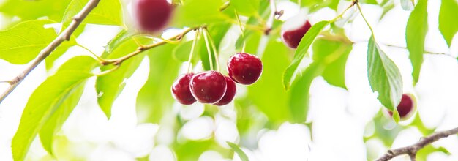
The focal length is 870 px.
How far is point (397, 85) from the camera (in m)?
0.457
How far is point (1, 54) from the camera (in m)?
0.501
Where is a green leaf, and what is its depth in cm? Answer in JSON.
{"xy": [68, 101], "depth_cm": 55.3}
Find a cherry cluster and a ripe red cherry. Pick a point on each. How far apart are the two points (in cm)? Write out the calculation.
Cherry cluster: pixel (217, 81), depth ≈ 48.4 cm
Ripe red cherry: pixel (208, 86), depth ≈ 47.9 cm
Gap across the image ≈ 0.6 cm
Depth gap = 48.4 - 47.9 = 0.5 cm
Distance = √(gap across the image² + depth gap²) = √(0.6² + 0.5²) = 0.8 cm
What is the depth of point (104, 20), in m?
0.505
